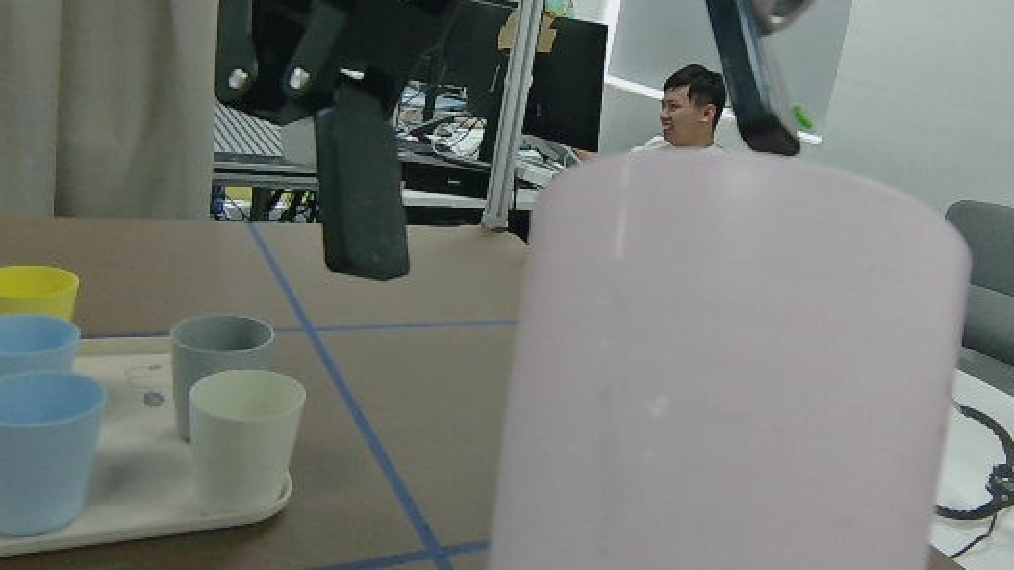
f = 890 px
> A guess about which side of the white cup near x=245, y=413 the yellow cup near x=14, y=291 is on turned out correct. Which side was guessed, right or left?
left
> If I poke the left side of the white cup near x=245, y=413, as seen in the image, does it move closer to the yellow cup near x=14, y=291?
no
> If you rotated this photo by 180 degrees, would the yellow cup near x=14, y=291 be the lower of the two, compared with the white cup near x=245, y=413?
yes
